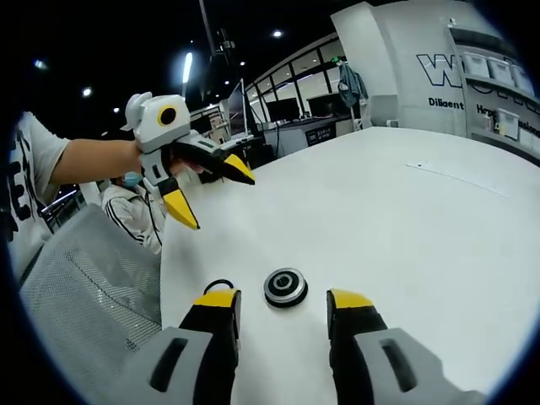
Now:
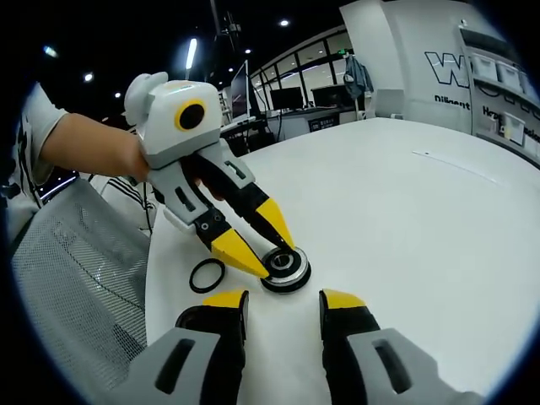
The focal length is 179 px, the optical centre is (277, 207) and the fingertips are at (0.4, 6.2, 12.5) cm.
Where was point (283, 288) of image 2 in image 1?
[285, 304]
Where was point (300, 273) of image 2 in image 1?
[299, 291]
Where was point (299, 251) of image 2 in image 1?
[297, 272]
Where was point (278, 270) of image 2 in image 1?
[280, 290]
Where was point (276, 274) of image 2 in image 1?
[277, 293]
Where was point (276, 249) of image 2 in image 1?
[277, 271]
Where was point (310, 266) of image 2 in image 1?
[306, 283]
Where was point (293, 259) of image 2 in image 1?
[292, 280]
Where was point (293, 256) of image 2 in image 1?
[292, 277]
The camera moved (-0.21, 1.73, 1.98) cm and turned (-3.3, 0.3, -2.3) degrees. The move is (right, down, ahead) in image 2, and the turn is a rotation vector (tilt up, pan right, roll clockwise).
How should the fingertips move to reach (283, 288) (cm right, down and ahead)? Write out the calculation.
Same point in image 1: (285, 304)
Lens distortion: too large to triangulate
Depth ≈ 13.1 cm
Right of the camera ≈ 0.5 cm
Down from the camera ≈ 6.4 cm
Offset = (right, down, depth) − fingertips = (0.5, 6.4, 13.1) − (0.4, 6.2, 12.5) = (0.1, 0.2, 0.6) cm
If I closed now, would that point be between the fingertips? maybe
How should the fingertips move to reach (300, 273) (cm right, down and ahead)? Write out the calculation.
Same point in image 1: (299, 291)
Lens distortion: small
With the camera's turn undone = (299, 291) rotated by (3.3, -0.3, 2.3) degrees = (294, 279)
Shift in x = 294 − 300 = -6 px, too small to triangulate
Depth ≈ 13.1 cm
Right of the camera ≈ 1.8 cm
Down from the camera ≈ 5.1 cm
Offset = (right, down, depth) − fingertips = (1.8, 5.1, 13.1) − (0.4, 6.2, 12.5) = (1.4, -1.1, 0.6) cm
If I closed now, would that point be between the fingertips? maybe
